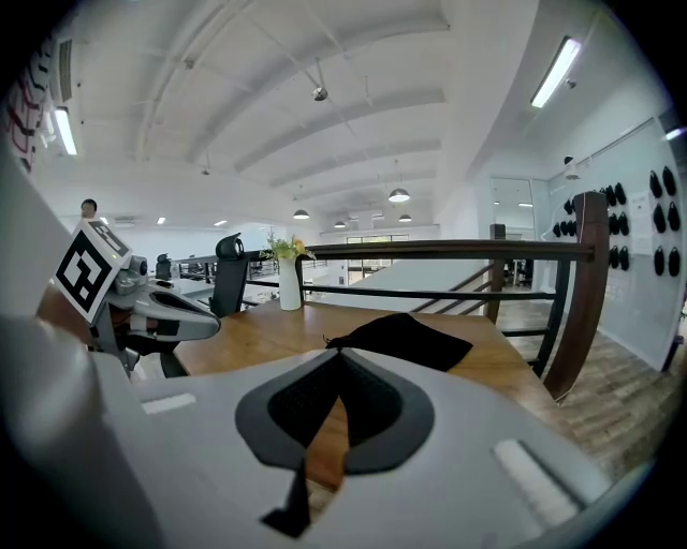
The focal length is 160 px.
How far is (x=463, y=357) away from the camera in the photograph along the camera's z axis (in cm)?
31.6

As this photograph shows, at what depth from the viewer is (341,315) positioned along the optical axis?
637 mm

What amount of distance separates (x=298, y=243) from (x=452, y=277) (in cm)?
199.8

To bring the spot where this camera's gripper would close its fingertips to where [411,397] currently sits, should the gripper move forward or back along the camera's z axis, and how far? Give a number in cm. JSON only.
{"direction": "back", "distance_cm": 5.4}

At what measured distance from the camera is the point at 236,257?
935 mm

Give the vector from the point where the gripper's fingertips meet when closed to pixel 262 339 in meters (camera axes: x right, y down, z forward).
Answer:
(-0.235, 0.163, 0.351)

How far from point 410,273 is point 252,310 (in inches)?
75.95

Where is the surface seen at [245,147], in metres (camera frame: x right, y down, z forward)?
(-2.290, -2.976, 3.045)

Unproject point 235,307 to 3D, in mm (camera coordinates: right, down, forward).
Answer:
(-623, 221, 863)

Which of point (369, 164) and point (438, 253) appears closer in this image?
point (438, 253)

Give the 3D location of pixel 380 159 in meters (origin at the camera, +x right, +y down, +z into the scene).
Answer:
(1.053, -2.902, 3.700)

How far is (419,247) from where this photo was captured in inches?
24.98

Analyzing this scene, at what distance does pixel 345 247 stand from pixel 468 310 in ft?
6.520

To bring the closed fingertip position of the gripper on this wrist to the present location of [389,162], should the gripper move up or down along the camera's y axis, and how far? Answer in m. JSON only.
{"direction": "up", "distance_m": 2.925}

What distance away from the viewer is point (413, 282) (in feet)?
6.642

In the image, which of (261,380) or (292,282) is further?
(292,282)

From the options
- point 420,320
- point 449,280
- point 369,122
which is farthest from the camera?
point 369,122

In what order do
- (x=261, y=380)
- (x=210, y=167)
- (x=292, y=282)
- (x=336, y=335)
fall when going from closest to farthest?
(x=261, y=380), (x=336, y=335), (x=292, y=282), (x=210, y=167)

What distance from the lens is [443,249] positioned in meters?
0.594

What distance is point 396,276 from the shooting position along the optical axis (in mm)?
2138

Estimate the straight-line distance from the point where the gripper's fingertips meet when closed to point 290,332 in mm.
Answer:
453

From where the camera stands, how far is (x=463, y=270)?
1.805 m

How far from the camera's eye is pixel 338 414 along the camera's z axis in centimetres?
22.0

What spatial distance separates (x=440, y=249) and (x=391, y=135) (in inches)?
150.91

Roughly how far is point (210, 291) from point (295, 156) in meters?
4.102

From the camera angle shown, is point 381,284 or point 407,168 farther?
point 407,168

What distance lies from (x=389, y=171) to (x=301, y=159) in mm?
2459
